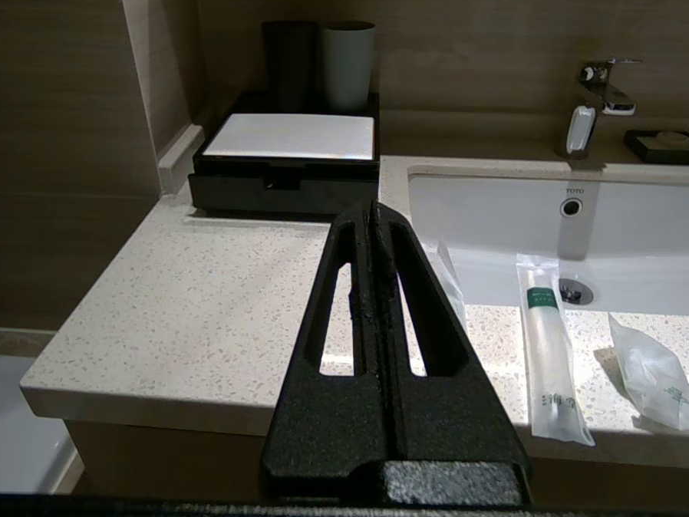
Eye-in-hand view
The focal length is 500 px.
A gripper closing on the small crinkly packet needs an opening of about 0.044 m.
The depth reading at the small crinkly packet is 0.351 m.
